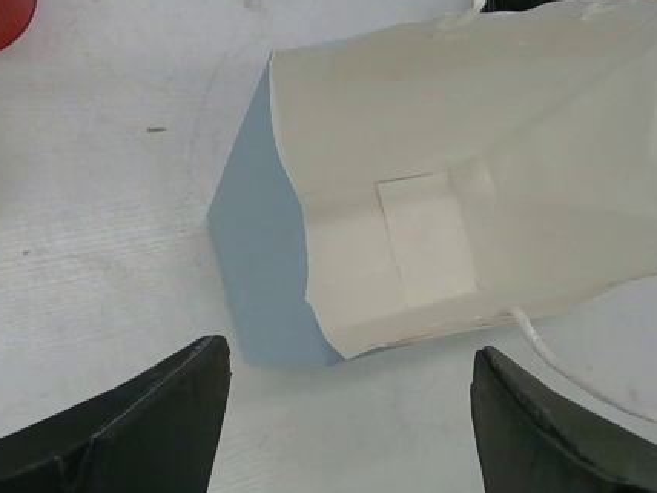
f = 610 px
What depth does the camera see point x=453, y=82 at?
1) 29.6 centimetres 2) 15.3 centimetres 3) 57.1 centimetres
1
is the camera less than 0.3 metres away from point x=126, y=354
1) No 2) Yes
1
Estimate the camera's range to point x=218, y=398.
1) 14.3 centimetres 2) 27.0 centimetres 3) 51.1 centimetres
1
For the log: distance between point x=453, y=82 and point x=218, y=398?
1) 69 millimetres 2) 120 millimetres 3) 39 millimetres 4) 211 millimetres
4
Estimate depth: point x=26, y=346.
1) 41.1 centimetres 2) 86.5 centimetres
1
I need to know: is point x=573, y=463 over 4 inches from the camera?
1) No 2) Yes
1
